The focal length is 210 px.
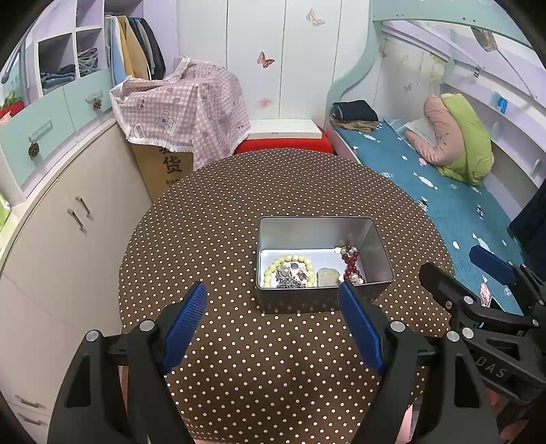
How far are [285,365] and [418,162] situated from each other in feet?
4.75

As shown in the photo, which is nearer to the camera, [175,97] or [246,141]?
[175,97]

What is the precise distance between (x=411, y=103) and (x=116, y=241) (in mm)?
2395

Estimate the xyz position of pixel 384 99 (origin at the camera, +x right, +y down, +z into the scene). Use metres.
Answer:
(0.952, -1.109, 1.383)

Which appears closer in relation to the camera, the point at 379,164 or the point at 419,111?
the point at 379,164

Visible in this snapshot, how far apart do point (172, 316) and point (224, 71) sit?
4.780 feet

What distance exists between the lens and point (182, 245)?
0.30 m

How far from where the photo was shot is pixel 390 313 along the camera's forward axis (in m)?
0.23

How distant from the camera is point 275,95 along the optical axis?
140.6 centimetres

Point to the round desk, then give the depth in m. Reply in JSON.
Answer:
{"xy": [239, 212], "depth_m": 0.354}

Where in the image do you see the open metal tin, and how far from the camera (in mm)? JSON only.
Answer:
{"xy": [321, 301], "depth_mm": 210}

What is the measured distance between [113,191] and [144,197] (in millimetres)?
300

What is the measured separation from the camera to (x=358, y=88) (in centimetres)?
132.8

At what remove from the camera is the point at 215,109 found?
89.9 centimetres

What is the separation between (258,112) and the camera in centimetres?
149.8

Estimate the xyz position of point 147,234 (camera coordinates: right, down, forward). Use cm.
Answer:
(-21.7, 1.0, 31.7)

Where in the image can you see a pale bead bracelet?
[273, 270]

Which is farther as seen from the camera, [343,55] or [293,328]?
[343,55]

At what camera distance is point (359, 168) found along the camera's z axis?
0.46 metres

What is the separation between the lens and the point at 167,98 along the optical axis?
0.70 m
